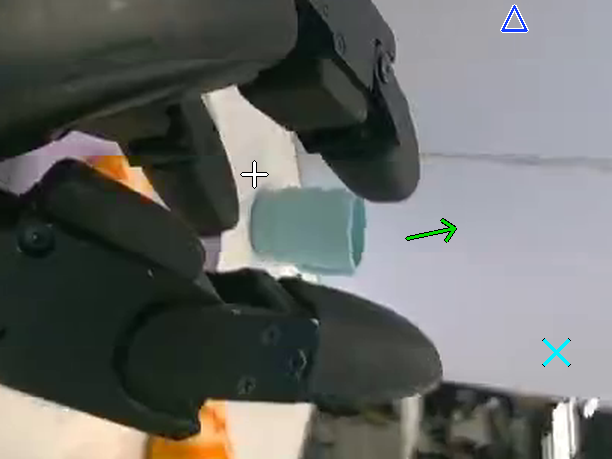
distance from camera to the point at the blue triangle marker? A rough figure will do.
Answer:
19 inches
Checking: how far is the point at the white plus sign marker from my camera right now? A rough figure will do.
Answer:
22 inches
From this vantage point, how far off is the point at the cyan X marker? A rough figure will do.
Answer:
27 inches
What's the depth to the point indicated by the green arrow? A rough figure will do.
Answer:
25 inches
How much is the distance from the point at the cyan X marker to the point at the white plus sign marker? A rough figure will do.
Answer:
16 inches
